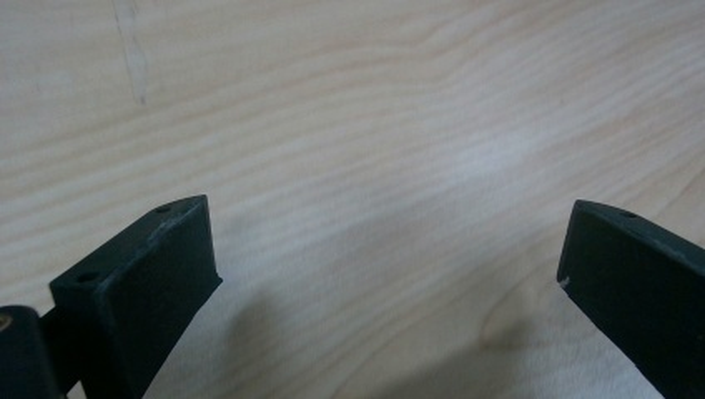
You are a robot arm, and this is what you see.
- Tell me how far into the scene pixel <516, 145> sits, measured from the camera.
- 134 mm from the camera.
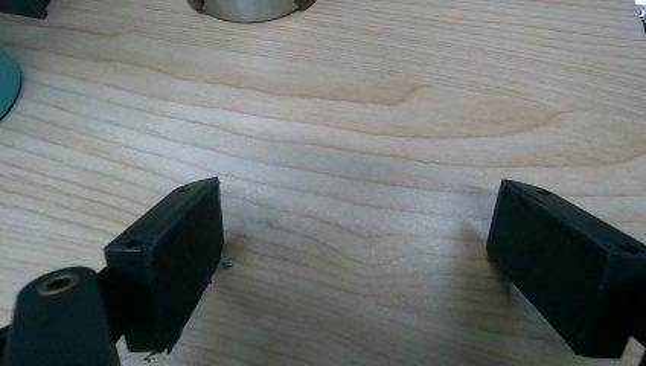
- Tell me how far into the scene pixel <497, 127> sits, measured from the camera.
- 120 mm from the camera.
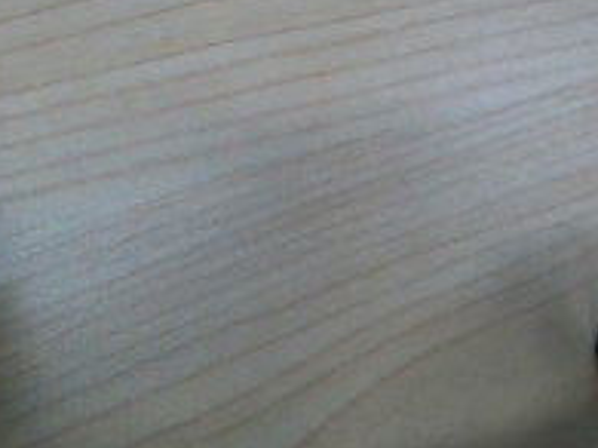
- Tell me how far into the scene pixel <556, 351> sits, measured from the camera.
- 103 mm from the camera.
